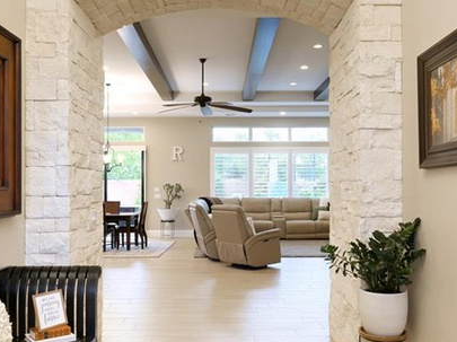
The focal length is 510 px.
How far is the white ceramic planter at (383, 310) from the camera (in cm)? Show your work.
Edges: (358, 313), (408, 313)
Physical span ≈ 28.3 cm
Span in the image = 408 - 358 = 50 px
Distance = focal length · physical span / span in the image = 510 · 28.3 / 50 = 288.7 cm
